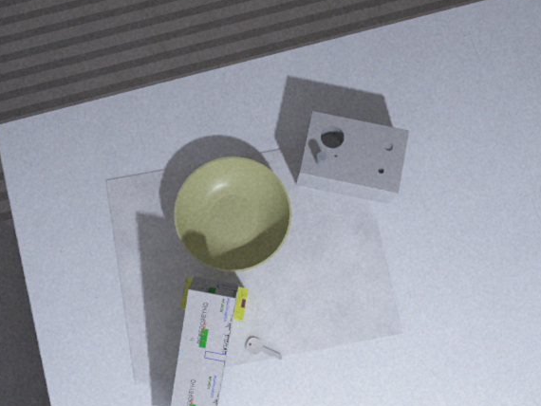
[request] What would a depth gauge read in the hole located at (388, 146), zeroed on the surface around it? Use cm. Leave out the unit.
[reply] 0.4
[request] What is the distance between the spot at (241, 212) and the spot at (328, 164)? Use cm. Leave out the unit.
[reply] 15.0
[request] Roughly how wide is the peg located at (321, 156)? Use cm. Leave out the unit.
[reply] 1.3
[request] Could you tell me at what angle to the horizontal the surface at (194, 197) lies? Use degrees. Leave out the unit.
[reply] 45
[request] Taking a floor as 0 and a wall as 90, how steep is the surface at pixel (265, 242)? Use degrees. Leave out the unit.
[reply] 41
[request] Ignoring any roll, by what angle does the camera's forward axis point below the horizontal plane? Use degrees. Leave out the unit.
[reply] 78
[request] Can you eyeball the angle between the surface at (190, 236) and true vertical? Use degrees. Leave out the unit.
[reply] 40
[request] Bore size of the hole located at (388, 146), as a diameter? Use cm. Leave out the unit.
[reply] 1.2
